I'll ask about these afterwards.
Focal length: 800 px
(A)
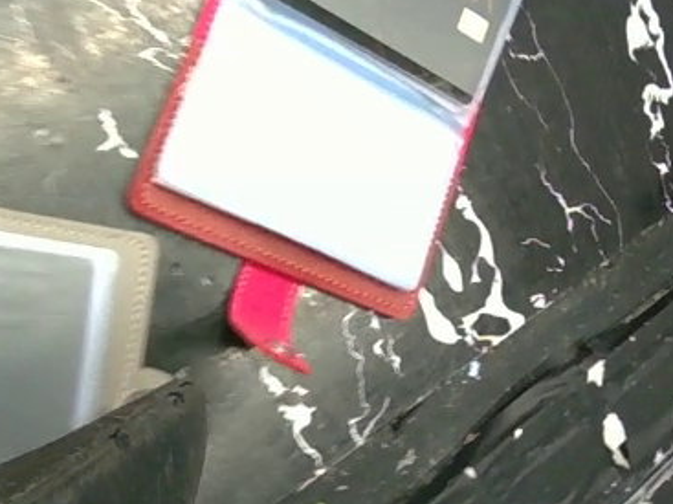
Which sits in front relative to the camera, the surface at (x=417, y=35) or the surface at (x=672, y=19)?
From the camera's viewpoint, the closer of the surface at (x=417, y=35) and the surface at (x=672, y=19) is the surface at (x=417, y=35).

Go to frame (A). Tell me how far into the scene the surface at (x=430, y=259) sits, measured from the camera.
The z-distance from the camera to the surface at (x=430, y=259) is 28.9 cm.

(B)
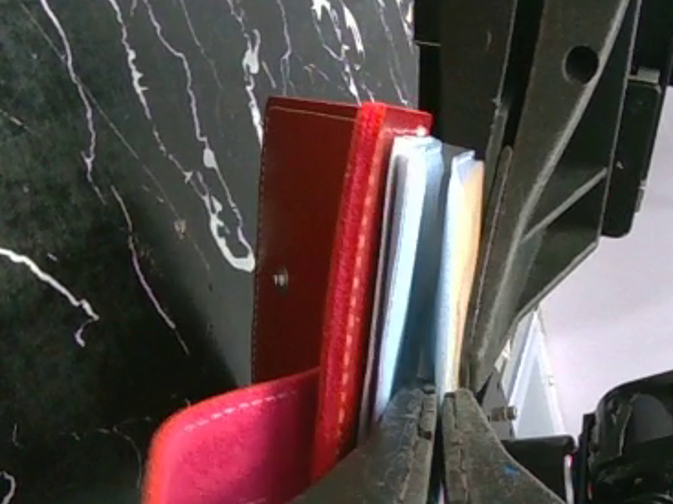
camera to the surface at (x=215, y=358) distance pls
From the viewpoint of this photo, the surface at (x=215, y=358) is 25.8 cm away.

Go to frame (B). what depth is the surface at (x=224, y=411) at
By my estimate, the surface at (x=224, y=411) is 10.4 cm from the camera.

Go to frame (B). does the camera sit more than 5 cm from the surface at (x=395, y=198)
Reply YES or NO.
YES

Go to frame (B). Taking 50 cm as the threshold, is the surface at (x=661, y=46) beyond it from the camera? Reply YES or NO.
NO

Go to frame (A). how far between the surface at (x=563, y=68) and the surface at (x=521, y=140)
The real-world distance between the surface at (x=563, y=68) and the surface at (x=521, y=140) is approximately 3.7 cm.

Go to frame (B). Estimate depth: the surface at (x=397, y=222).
The depth of the surface at (x=397, y=222) is 11.5 cm.

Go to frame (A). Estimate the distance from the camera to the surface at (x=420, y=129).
The surface at (x=420, y=129) is at a depth of 28.4 cm.

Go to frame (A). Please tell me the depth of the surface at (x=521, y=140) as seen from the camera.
Measured from the camera, the surface at (x=521, y=140) is 31.4 cm away.

